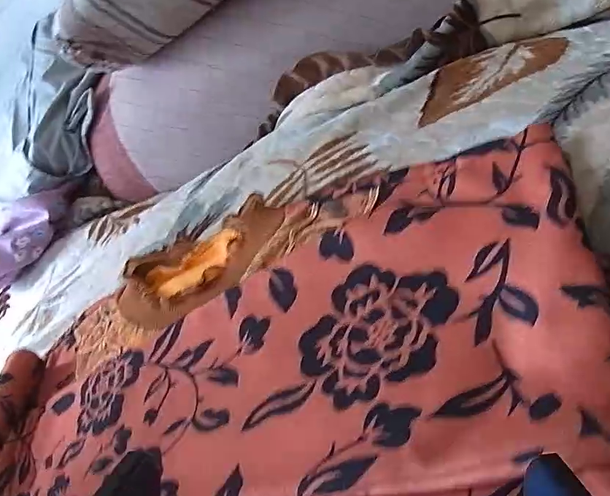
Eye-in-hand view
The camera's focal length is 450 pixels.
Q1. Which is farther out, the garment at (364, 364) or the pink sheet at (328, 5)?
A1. the pink sheet

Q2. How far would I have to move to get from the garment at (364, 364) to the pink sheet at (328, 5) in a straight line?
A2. They're about 41 cm apart.

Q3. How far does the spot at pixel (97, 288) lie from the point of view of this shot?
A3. 46 cm from the camera.

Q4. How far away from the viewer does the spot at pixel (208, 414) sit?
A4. Maybe 21 cm.

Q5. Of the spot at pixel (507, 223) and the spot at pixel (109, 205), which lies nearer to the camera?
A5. It's the spot at pixel (507, 223).

